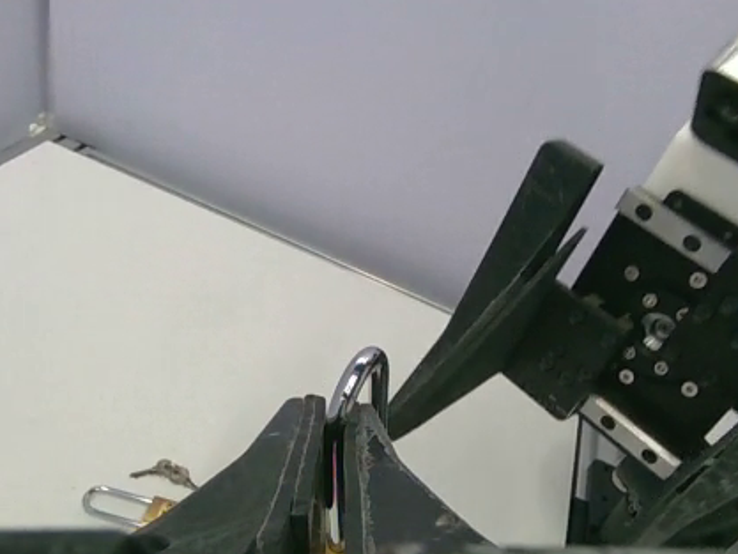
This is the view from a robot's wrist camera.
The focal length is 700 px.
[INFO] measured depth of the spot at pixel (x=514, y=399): 721 mm
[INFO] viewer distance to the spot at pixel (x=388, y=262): 865 mm
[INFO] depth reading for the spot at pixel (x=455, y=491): 601 mm
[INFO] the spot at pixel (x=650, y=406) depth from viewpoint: 260 mm
